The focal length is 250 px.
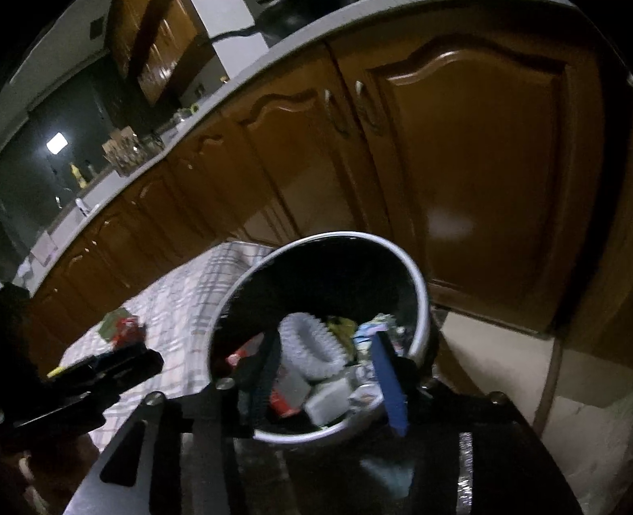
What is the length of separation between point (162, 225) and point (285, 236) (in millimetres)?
944

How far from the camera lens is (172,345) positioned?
270mm

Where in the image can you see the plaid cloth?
(188, 294)

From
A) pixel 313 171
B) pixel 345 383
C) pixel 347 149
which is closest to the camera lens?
pixel 345 383

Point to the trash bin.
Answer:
(417, 286)

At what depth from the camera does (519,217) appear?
0.335 meters

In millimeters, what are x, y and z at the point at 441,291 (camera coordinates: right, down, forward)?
(341, 89, 616)

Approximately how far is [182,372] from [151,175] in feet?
4.857

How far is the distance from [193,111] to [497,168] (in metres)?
1.517

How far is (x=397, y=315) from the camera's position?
0.835 ft

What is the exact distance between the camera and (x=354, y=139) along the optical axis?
465mm

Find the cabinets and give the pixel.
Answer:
(478,177)

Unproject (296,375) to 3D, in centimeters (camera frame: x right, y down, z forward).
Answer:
(-2.2, 12.6, 24.6)

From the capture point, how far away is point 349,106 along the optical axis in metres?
0.413

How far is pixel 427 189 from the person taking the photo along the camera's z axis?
44.4 cm

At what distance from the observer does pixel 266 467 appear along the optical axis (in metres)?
0.152

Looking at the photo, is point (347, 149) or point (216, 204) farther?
point (216, 204)

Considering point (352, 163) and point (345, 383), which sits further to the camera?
point (352, 163)

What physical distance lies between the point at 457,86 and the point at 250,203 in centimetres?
85.0

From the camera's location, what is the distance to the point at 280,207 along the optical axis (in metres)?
0.844
